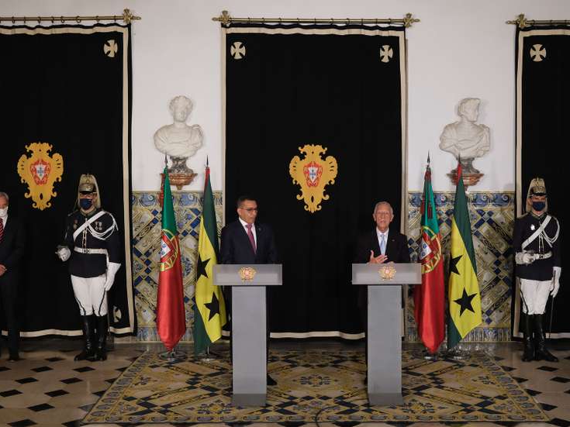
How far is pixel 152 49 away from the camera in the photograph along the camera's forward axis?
7.82 meters

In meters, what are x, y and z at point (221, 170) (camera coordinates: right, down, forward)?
(-0.69, -0.47, 7.75)

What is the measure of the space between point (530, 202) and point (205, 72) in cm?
375

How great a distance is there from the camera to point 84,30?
779cm

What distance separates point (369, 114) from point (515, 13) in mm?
1985

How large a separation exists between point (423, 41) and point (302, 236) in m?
2.54

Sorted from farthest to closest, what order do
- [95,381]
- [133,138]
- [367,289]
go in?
[133,138], [95,381], [367,289]

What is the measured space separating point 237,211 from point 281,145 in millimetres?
927

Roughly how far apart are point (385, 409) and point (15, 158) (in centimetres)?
485

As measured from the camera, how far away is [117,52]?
25.5ft

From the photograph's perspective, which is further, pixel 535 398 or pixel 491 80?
pixel 491 80

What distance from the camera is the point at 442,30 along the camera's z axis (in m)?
7.73

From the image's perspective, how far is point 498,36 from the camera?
7.71 m

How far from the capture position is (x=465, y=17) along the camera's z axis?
7725 mm

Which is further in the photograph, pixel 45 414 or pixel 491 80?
pixel 491 80

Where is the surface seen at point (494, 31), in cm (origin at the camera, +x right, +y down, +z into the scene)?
(232, -202, 771)

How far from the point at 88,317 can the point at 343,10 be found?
428 cm

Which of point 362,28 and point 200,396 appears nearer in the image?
point 200,396

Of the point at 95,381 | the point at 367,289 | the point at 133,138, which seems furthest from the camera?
the point at 133,138

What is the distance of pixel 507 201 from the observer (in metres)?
7.71

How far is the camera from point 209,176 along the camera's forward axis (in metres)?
7.44

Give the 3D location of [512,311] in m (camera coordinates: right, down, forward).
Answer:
(2.52, 1.08, 7.71)

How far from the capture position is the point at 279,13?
7761 mm
